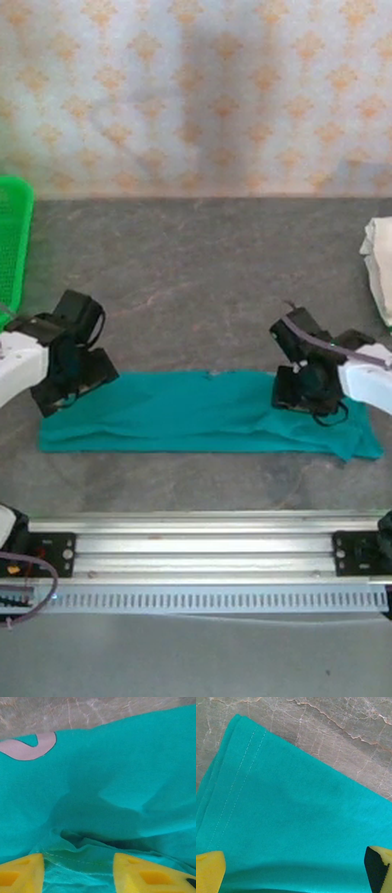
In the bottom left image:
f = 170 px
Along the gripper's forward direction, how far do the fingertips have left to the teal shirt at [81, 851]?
0.011m

